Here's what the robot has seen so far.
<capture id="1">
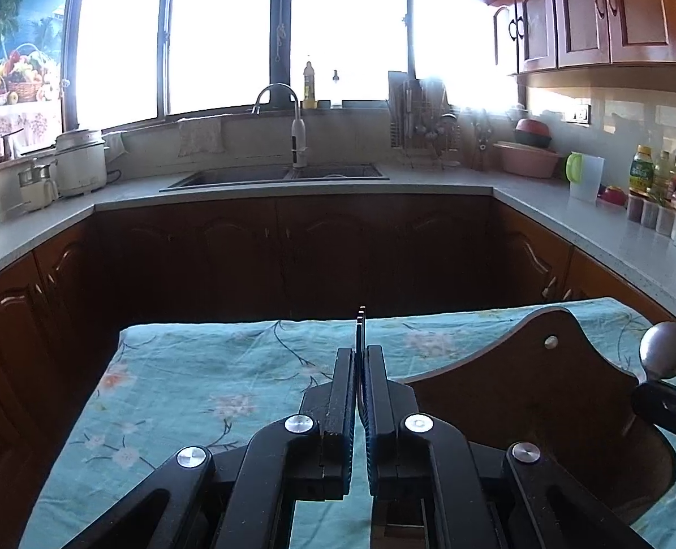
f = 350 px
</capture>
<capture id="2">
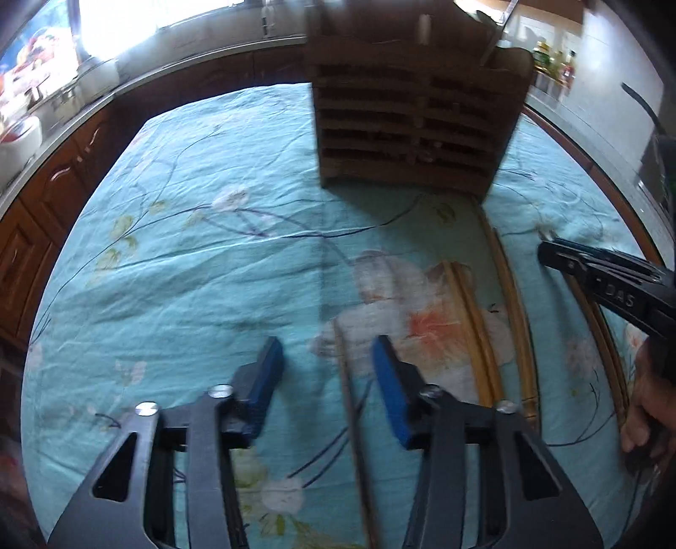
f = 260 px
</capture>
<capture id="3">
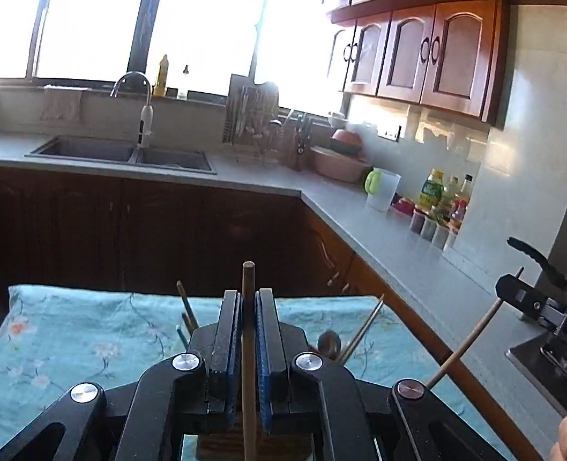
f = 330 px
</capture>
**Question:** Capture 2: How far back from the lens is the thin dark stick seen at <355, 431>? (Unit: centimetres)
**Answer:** The image puts the thin dark stick seen at <355, 431> at a depth of 10.2cm.

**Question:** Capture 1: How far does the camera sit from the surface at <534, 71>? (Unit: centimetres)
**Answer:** The surface at <534, 71> is at a depth of 104.7cm.

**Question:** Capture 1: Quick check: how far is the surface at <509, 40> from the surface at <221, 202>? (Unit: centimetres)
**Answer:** A string stretched from the surface at <509, 40> to the surface at <221, 202> would measure 140.0cm.

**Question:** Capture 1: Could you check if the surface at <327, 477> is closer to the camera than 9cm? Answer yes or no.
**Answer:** yes

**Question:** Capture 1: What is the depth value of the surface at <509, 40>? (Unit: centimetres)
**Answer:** The surface at <509, 40> is at a depth of 116.0cm.

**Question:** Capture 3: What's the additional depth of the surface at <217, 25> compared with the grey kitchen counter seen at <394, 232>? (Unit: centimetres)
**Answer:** The depth of the surface at <217, 25> minus the depth of the grey kitchen counter seen at <394, 232> comes out to 46.1cm.

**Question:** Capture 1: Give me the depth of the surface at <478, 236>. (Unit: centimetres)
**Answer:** From where the picture was taken, the surface at <478, 236> is about 112.3cm away.

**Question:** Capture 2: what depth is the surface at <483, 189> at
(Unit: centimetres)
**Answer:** The depth at the surface at <483, 189> is 17.4cm.

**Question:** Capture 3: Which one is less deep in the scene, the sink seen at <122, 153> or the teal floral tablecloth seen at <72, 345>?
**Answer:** Out of the sink seen at <122, 153> and the teal floral tablecloth seen at <72, 345>, closest to the camera is the teal floral tablecloth.

